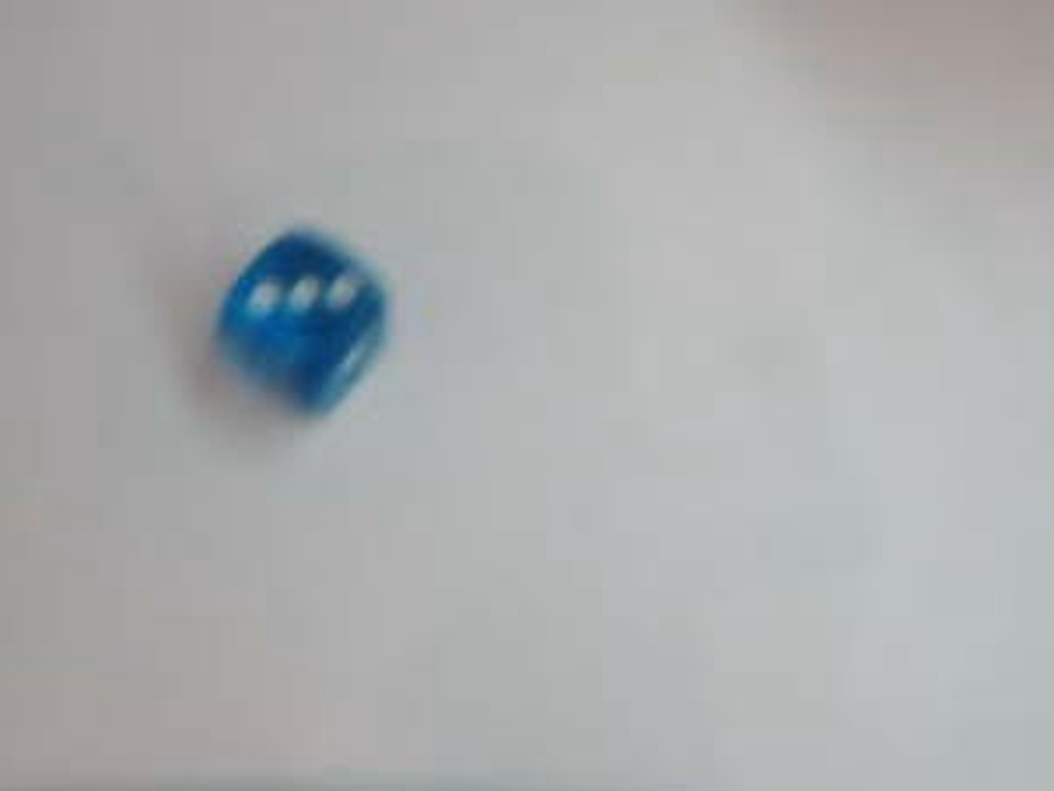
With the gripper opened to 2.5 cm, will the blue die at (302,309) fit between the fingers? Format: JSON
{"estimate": true}
